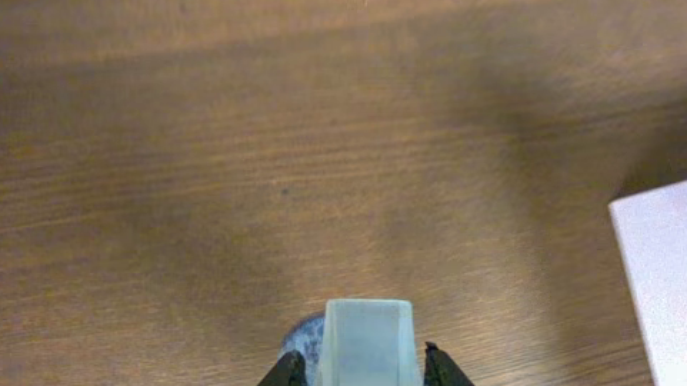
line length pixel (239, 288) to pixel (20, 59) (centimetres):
21.7
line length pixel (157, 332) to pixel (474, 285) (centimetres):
20.1
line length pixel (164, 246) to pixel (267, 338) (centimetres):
8.8
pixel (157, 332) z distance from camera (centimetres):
29.1
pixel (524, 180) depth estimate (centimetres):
30.0
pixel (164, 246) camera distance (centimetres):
30.1
